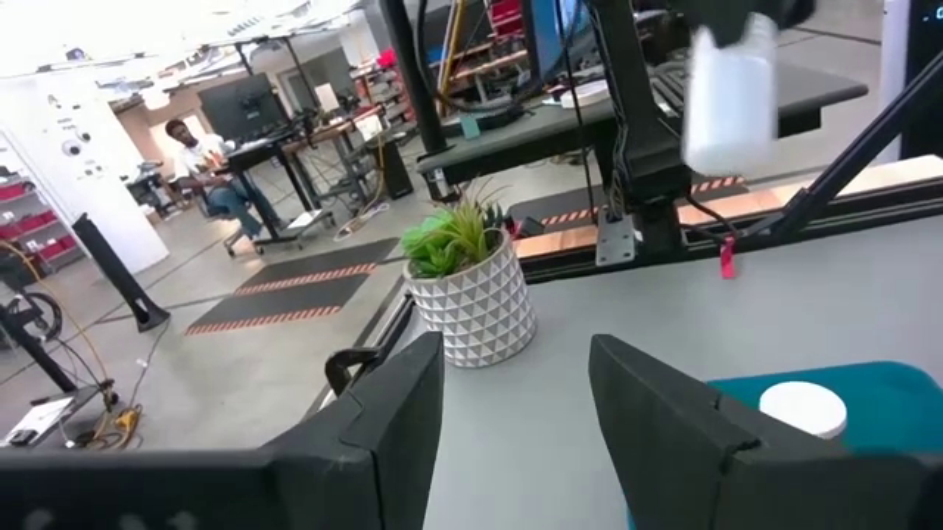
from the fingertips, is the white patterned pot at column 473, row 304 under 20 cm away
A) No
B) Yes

A

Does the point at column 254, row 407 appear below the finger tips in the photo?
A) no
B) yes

B

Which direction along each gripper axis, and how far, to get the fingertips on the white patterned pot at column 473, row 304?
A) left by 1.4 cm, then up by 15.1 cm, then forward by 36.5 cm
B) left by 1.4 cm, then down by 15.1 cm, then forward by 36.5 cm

B

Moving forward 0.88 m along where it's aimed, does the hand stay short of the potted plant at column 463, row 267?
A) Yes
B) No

B

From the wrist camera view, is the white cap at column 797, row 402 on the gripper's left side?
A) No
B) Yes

A

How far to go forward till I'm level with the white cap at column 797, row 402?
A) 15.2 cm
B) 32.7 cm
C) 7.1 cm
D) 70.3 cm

A

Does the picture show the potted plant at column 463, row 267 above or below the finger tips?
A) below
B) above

B

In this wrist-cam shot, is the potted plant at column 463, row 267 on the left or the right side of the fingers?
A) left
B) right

A

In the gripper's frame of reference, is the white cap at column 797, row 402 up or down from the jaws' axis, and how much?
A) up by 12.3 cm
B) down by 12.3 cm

B

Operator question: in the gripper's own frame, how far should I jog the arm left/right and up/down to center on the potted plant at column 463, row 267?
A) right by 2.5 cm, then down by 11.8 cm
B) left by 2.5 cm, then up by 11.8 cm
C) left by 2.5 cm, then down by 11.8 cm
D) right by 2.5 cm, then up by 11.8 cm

C

